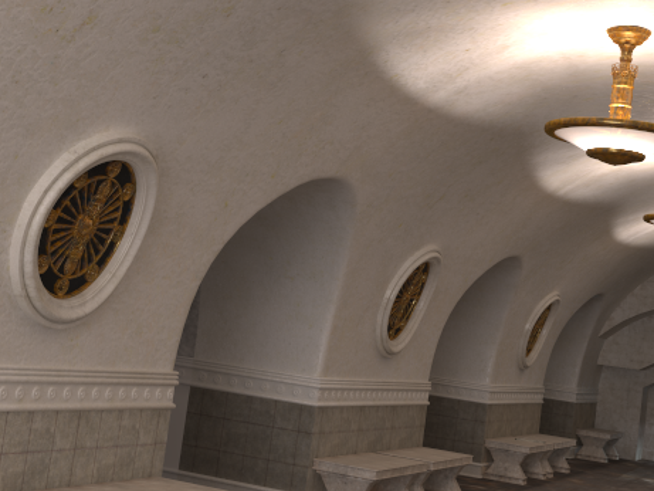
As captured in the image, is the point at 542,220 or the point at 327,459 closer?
the point at 327,459

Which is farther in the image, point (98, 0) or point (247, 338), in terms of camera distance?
point (247, 338)

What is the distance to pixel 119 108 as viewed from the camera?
7.04 meters

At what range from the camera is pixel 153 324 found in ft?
27.8

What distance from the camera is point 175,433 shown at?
11.8 metres

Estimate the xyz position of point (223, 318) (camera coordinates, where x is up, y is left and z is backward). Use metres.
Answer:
(-0.68, 0.97, -11.77)

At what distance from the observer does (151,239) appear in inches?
319

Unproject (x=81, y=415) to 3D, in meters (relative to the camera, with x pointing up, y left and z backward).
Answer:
(-1.05, 1.52, -7.82)

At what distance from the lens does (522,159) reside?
12.3 m

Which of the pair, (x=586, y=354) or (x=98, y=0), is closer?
(x=98, y=0)

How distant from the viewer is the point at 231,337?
11.7 metres

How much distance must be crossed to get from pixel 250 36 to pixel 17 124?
160 cm

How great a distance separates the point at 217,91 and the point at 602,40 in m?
3.09

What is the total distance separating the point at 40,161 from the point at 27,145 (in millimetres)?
177

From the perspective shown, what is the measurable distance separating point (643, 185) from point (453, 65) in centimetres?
663

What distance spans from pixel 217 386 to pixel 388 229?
2152 millimetres

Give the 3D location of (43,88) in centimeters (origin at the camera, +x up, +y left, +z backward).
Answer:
(81, 146, -640)

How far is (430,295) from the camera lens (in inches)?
525

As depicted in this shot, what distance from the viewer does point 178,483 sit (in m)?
8.58

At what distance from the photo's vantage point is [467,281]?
47.5ft

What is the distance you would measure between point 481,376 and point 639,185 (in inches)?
137

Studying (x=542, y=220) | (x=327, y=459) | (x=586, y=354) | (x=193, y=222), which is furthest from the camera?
(x=586, y=354)

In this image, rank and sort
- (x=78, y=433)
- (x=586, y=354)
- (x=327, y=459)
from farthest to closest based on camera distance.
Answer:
(x=586, y=354) → (x=327, y=459) → (x=78, y=433)
